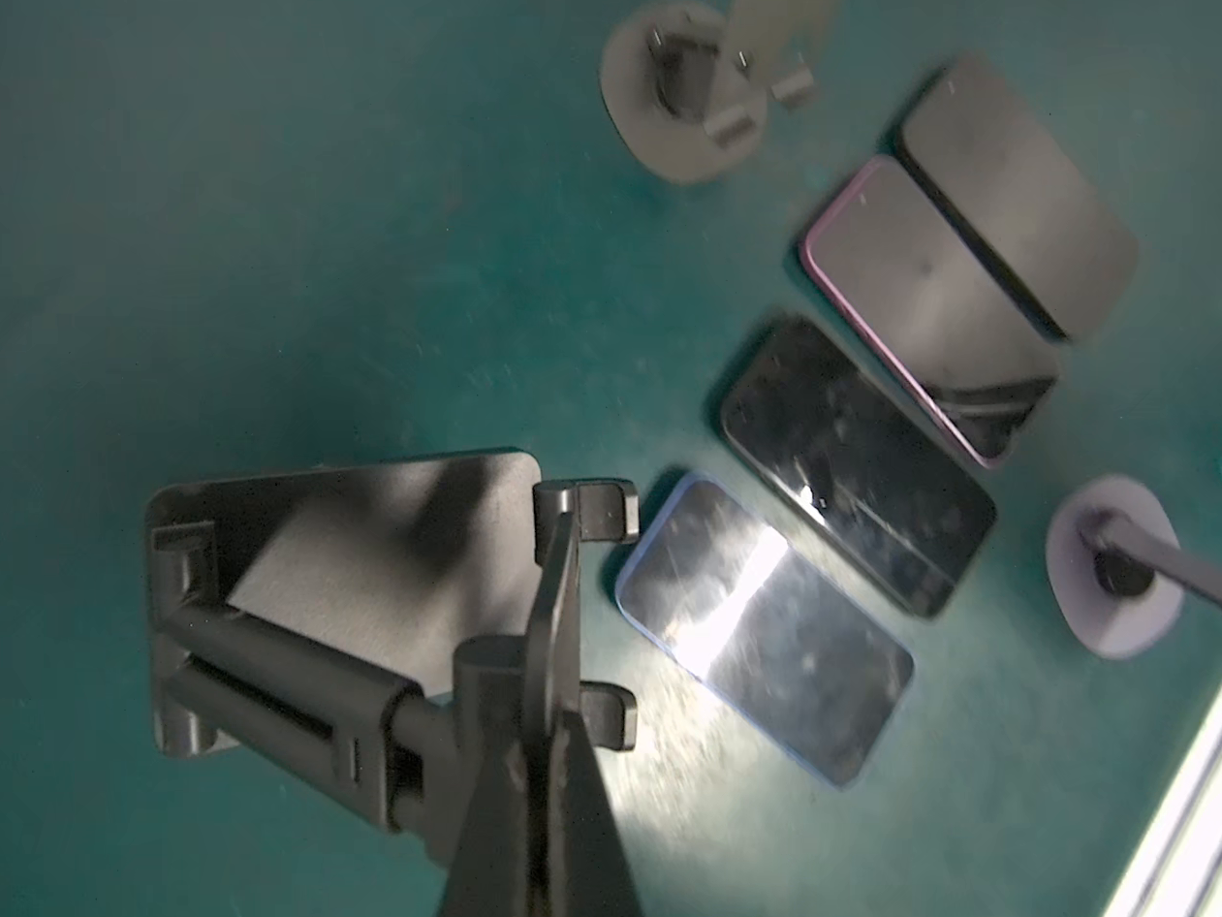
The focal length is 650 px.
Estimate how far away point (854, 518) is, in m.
0.314
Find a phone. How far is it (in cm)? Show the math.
Location: (892, 264)
Edges: (836, 198), (1024, 422)
Apparent span = sqrt((1024 - 836)^2 + (422 - 198)^2) = 292 px
Physical span ≈ 14.8 cm
Depth = focal length * physical span / apparent span = 650 * 14.8 / 292 = 32.9 cm
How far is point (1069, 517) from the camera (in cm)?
34.1
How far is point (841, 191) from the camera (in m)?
0.334
